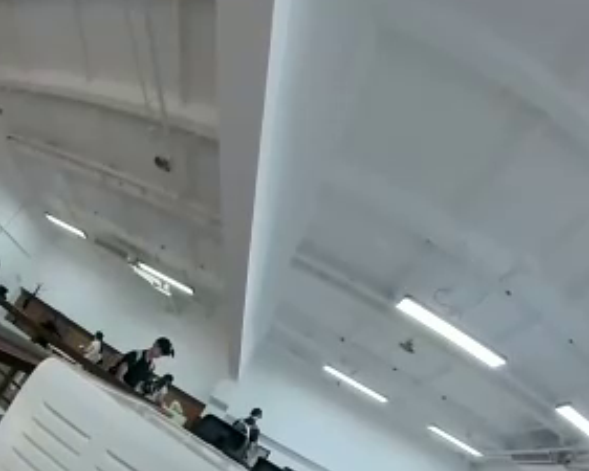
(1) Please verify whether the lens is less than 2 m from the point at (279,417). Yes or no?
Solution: No.
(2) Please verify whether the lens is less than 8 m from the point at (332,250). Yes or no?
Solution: Yes.
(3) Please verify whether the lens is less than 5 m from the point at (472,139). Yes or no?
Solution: Yes.
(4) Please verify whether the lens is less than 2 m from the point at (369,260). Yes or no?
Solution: No.
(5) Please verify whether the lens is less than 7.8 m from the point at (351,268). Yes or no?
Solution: Yes.
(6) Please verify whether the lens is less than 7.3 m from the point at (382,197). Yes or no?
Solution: Yes.
